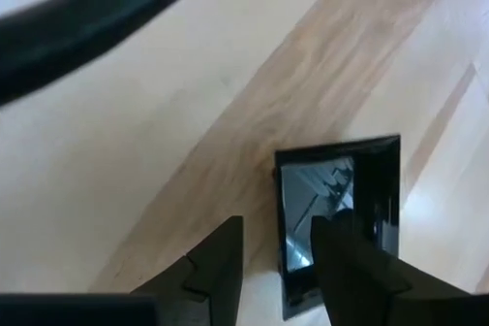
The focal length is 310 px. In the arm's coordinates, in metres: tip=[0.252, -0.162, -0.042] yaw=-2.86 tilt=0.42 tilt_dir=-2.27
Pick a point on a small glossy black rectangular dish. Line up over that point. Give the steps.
Small glossy black rectangular dish: pixel (333, 178)
Going straight down, the gripper lands at: (263, 221)
Gap right in the picture: about 0.030 m
Gap up in the picture: about 0.016 m
Picture right, in the arm's axes = (cos(yaw), sin(yaw)) = (cos(-2.86), sin(-2.86)) = (-0.961, -0.278)
Picture up, in the arm's axes = (-sin(yaw), cos(yaw)) = (0.278, -0.961)
Move = gap right * picture right + gap up * picture up = 0.030 * (-0.961, -0.278) + 0.016 * (0.278, -0.961) = (-0.024, -0.024) m
Target = tip + move = (0.252, -0.162) + (-0.024, -0.024) = (0.228, -0.186) m
Distance to move = sqrt((-0.024)^2 + (-0.024)^2) = 0.034 m
Lined up before moving (within 0.02 m)? 0.034 >= 0.02, so no
